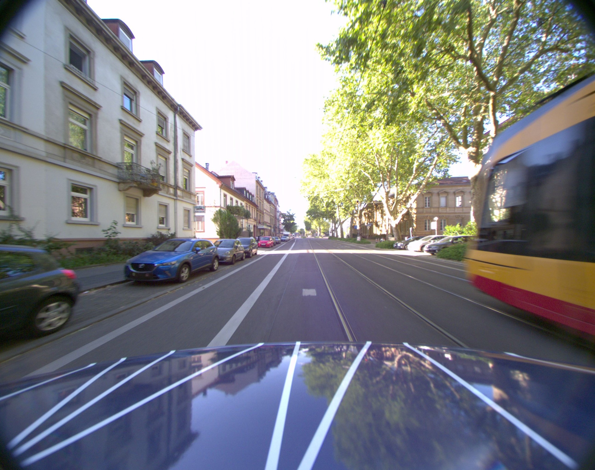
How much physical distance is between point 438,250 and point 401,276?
9.33 metres

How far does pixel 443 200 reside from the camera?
38126 millimetres

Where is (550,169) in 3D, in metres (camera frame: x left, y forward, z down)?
(-3.49, 2.90, -0.94)

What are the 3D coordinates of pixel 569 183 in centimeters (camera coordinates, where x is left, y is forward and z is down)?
(-350, 270, -70)

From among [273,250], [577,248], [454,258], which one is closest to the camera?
[577,248]

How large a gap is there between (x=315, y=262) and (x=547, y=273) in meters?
10.1

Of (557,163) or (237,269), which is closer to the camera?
(557,163)

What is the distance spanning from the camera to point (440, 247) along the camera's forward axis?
606 inches

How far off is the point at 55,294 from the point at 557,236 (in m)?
7.77

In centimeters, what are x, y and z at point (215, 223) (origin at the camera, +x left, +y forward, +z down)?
(1053, 2661, -179)

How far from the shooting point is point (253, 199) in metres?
46.5

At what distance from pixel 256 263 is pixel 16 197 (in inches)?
392

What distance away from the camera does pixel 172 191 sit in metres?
16.9

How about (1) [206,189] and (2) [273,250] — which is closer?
(2) [273,250]

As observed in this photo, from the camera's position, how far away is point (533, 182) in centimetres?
304

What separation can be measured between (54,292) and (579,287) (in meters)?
7.36

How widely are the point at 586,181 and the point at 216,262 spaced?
10.6 meters

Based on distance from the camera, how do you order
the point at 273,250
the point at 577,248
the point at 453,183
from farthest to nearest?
the point at 453,183
the point at 273,250
the point at 577,248

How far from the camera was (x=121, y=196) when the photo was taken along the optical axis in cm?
1213

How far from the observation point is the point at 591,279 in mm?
2342

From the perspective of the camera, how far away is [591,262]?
7.66 feet

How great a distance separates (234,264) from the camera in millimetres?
12792

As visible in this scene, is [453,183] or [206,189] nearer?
[206,189]
